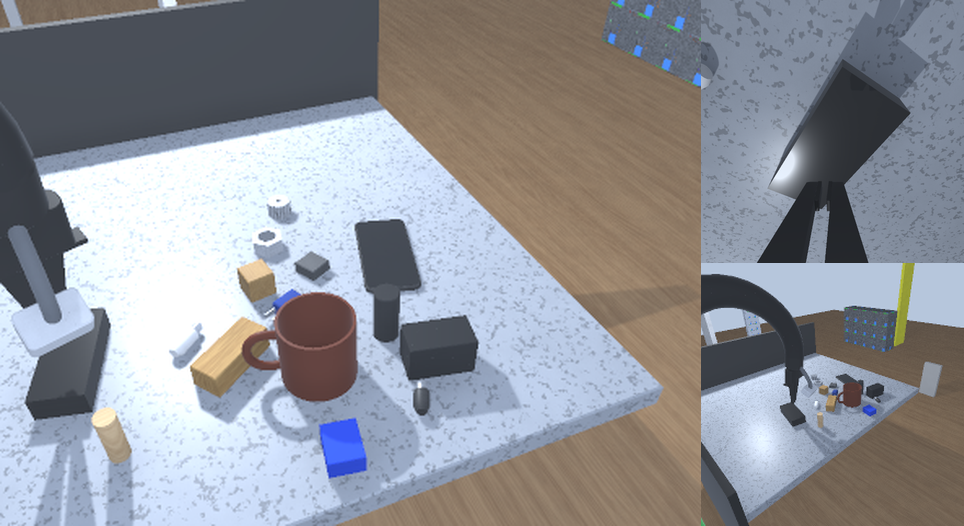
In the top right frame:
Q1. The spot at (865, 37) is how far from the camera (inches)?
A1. 4.8

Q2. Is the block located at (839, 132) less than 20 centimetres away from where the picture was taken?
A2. yes

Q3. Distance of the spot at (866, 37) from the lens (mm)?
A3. 121

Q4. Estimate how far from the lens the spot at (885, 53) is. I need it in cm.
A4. 12.6

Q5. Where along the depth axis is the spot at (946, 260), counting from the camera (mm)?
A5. 286

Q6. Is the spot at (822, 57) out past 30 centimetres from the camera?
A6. no

